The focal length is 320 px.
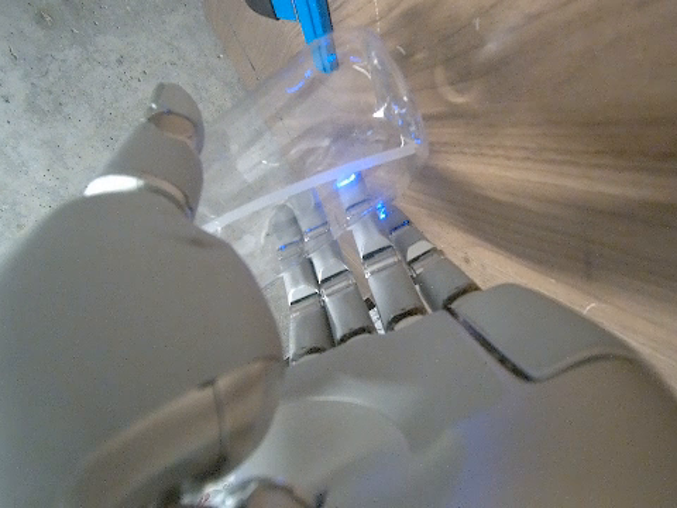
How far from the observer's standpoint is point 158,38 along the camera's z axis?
0.68 metres

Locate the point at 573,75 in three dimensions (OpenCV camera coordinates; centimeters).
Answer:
(7.1, -4.9, 9.4)

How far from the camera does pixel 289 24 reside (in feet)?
0.93

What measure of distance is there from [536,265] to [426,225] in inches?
4.08

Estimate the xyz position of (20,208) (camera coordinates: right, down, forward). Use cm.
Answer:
(-66.7, -8.7, 68.9)

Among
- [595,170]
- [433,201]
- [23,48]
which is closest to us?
[595,170]

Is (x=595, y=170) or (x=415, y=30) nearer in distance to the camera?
(x=595, y=170)

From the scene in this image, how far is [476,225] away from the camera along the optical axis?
7.43 inches

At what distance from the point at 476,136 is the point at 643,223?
0.07 m

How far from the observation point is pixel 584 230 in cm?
12.1

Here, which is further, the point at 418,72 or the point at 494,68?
the point at 418,72

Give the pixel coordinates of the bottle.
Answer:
[313, 127]

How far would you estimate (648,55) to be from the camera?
0.251ft

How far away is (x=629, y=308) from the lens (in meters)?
0.12

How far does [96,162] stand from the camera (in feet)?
2.33

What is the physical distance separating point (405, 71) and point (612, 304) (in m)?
0.14

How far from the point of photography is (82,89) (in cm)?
66.5

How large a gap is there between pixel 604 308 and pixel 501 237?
2.18 inches
